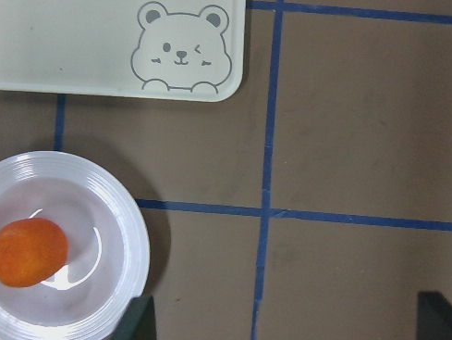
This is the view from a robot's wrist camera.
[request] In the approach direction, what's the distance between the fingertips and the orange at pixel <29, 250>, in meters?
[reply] 0.268
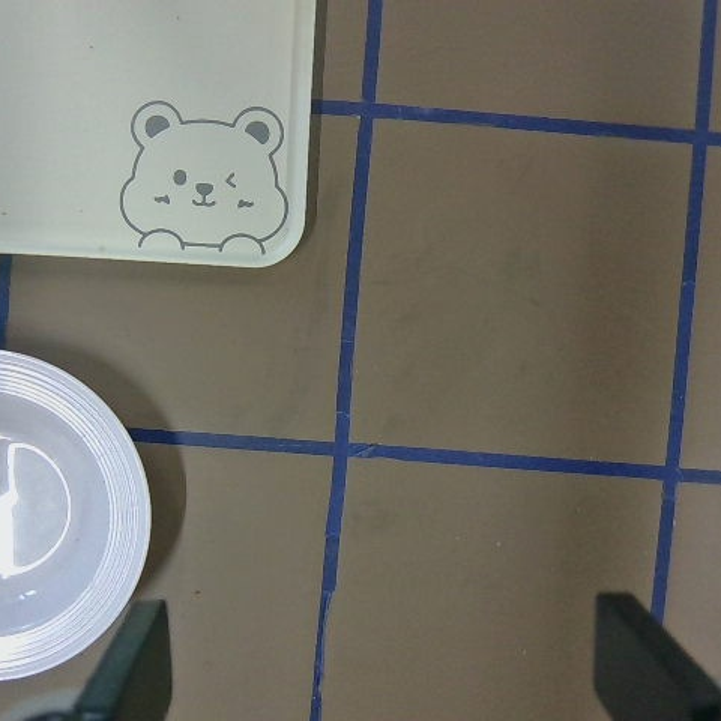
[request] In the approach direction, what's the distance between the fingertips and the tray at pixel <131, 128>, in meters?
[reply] 0.343
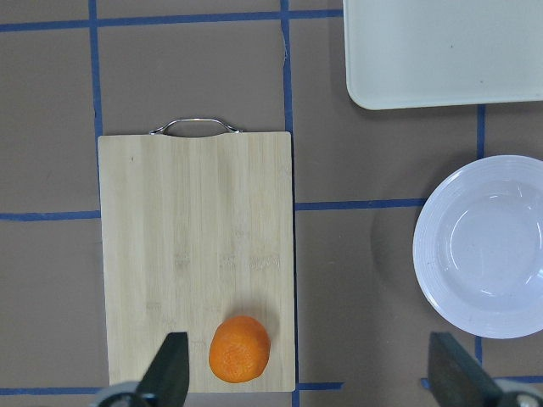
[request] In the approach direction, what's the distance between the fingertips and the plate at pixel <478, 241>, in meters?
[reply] 0.341
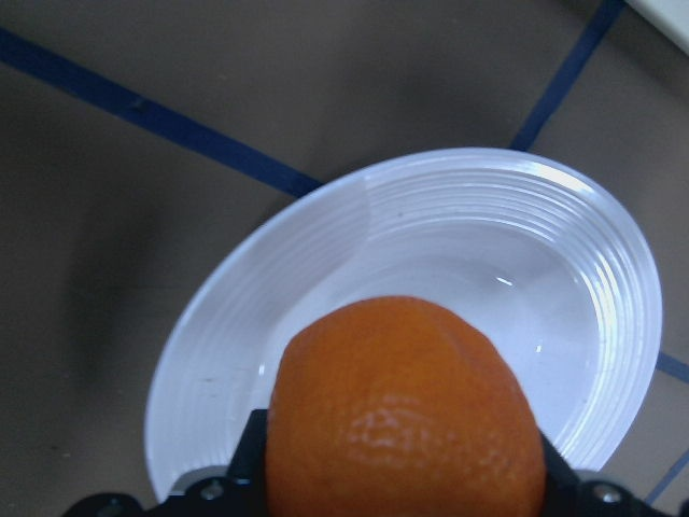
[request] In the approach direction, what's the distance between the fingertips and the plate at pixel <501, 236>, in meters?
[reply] 0.044
